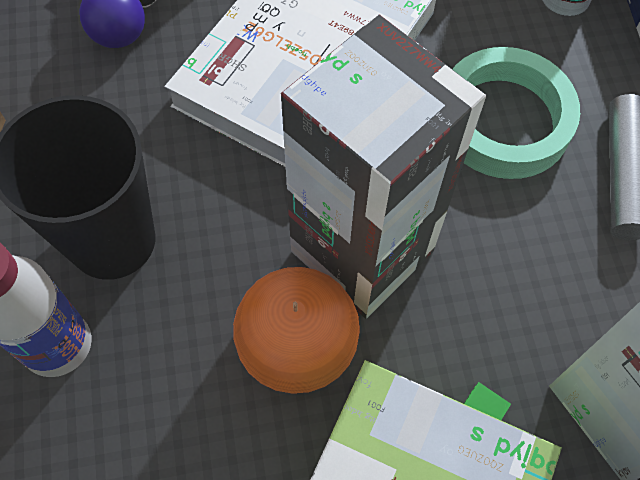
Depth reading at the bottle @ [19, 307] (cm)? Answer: Approx. 41.5 cm.
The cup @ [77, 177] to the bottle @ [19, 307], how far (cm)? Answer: Approx. 12.8 cm.
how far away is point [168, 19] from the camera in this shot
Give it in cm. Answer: Approx. 62.8 cm.
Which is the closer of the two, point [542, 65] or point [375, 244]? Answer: Point [375, 244].
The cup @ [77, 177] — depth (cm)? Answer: Approx. 51.7 cm.
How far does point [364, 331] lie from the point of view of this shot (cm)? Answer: Approx. 51.6 cm.
